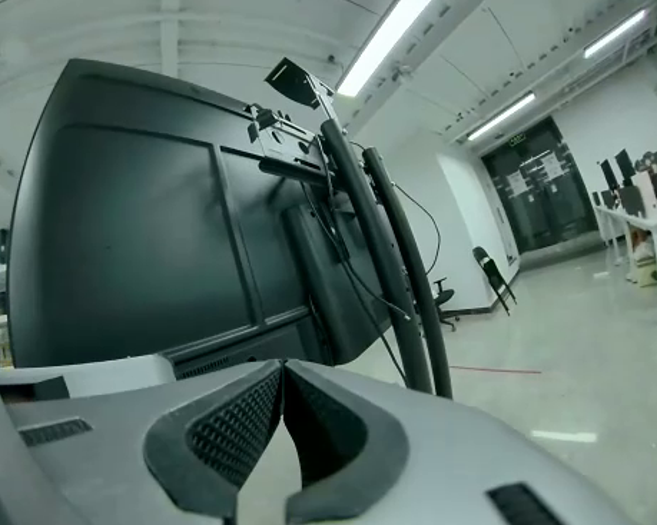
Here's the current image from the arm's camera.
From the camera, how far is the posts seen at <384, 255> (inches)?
That's 16.7 inches.
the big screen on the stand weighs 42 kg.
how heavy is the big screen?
42 kg
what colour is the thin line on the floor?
red
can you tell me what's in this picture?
it's a tilted wide-angle view over a gripper's jaws of the back of a big black screen on a stand, in a white room with a shiny floor and ceiling lights.
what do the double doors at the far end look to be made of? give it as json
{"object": "double doors", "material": "glass"}
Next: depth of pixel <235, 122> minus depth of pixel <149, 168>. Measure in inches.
Roughly 6.8 inches.
